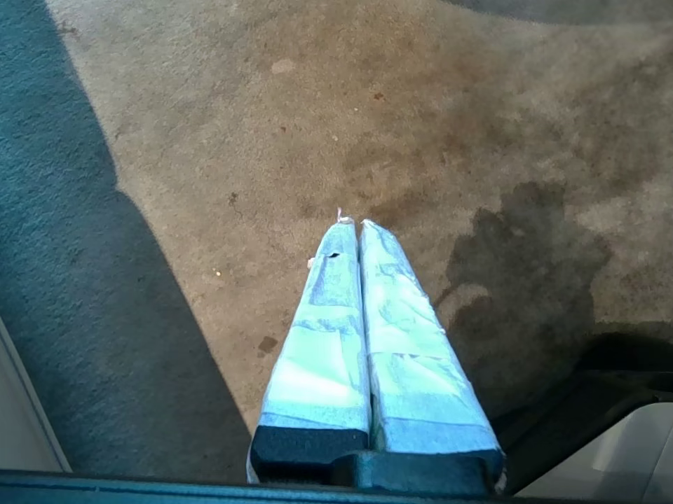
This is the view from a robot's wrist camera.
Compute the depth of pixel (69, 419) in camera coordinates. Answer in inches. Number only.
22.1
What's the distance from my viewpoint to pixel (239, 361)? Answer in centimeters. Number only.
56.6
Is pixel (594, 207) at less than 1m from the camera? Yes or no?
yes
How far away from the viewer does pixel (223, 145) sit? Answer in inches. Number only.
22.0
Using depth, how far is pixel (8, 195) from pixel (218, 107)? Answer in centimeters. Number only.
29.3
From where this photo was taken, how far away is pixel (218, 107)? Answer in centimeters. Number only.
55.7
